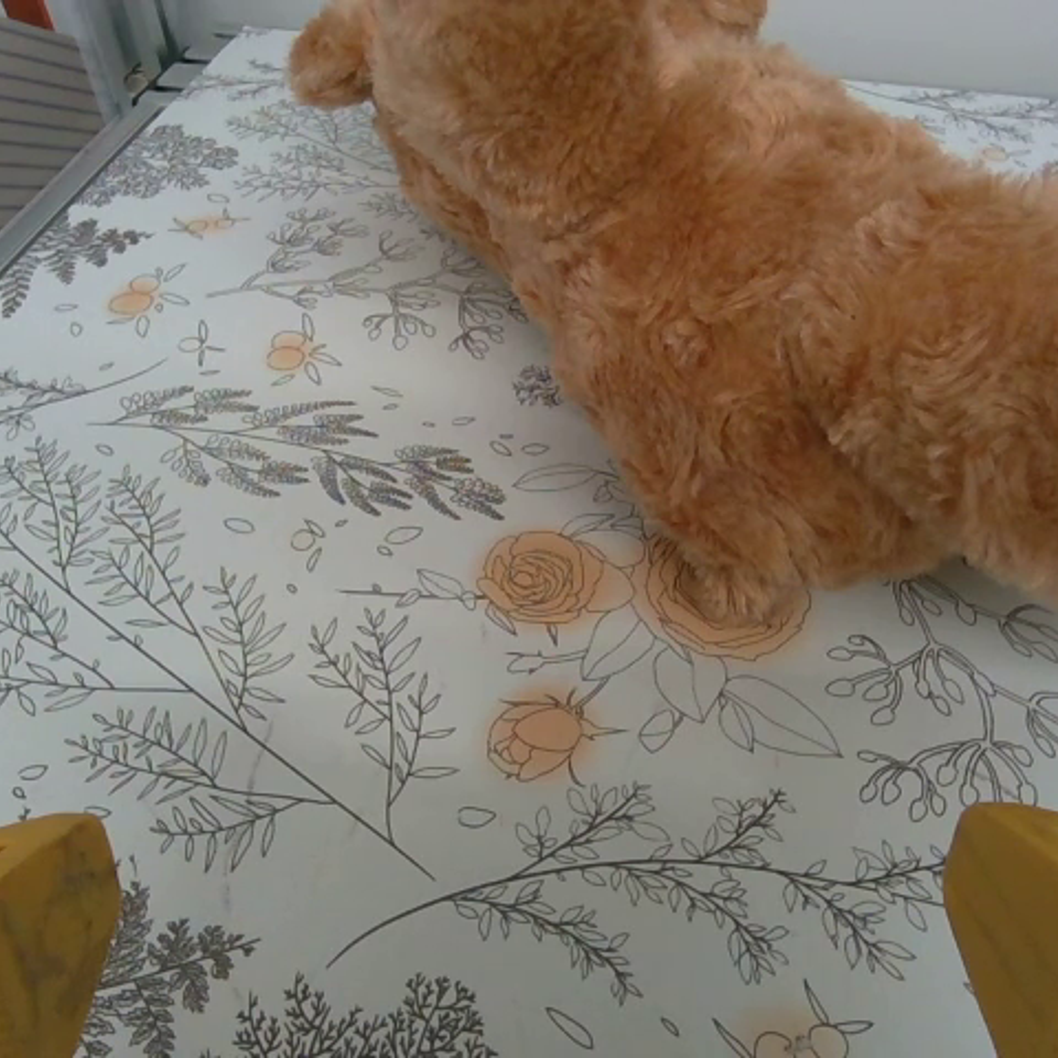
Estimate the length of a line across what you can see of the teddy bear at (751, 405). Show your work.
Actual size ≈ 10.7 cm
Edges: (719, 609), (806, 65)
Apparent size = √((806 - 719)² + (609 - 65)²) = 551 px
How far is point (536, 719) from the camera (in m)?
0.18
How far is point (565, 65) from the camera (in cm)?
13.5
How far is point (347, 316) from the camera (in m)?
0.26
